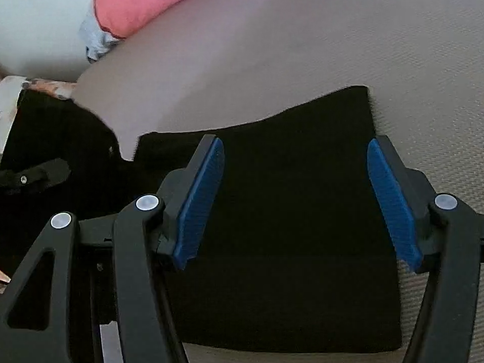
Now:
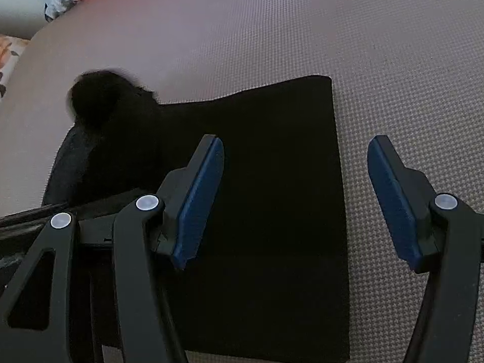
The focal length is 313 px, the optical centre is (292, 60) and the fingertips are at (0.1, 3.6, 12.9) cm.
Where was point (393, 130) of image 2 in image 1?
[427, 130]
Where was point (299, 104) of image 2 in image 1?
[336, 113]
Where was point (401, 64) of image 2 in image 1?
[432, 64]
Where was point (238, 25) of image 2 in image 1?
[275, 46]
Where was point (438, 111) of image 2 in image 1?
[470, 105]
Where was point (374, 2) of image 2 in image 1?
[400, 7]
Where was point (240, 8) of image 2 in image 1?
[277, 31]
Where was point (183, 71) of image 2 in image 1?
[229, 96]
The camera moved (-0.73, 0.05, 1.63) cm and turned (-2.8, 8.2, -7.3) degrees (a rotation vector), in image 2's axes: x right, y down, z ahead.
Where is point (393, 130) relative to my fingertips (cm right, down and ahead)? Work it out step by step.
In image 1: (427, 130)
Lens distortion: too large to triangulate
Estimated depth ≈ 20.0 cm
Right of the camera ≈ 6.8 cm
Down from the camera ≈ 4.8 cm
From the fingertips = (right, down, depth) − fingertips = (6.8, 4.8, 20.0) − (0.1, 3.6, 12.9) = (6.7, 1.2, 7.1) cm
Between the fingers? no
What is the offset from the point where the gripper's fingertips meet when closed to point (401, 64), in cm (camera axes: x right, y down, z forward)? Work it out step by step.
In image 1: (432, 64)
Lens distortion: too large to triangulate
Estimated depth ≈ 22.7 cm
Right of the camera ≈ 8.2 cm
Down from the camera ≈ 0.3 cm
From the fingertips = (right, down, depth) − fingertips = (8.2, 0.3, 22.7) − (0.1, 3.6, 12.9) = (8.1, -3.3, 9.8) cm
Between the fingers? no
